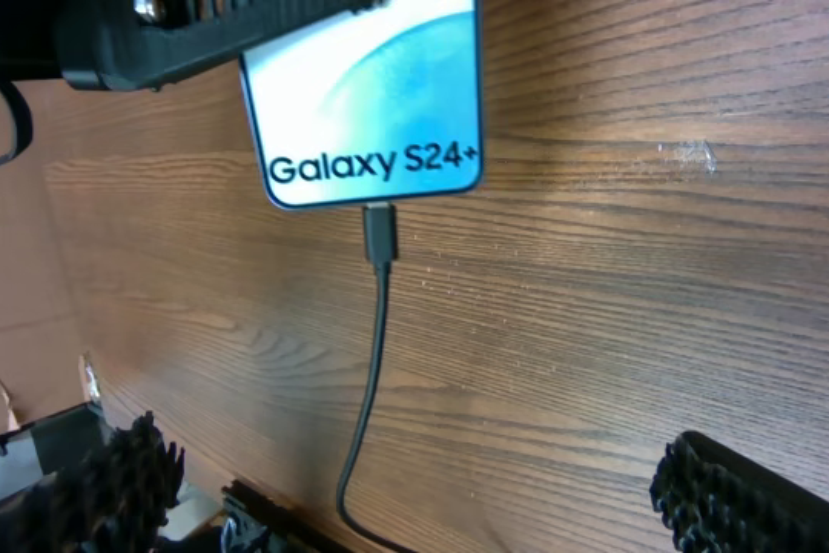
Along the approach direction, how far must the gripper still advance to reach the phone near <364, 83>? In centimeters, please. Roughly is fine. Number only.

9

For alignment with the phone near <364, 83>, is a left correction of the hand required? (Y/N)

Y

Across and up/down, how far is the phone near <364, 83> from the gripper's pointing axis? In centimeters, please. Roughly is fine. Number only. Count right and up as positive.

[-2, 6]

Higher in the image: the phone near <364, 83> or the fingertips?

the phone near <364, 83>

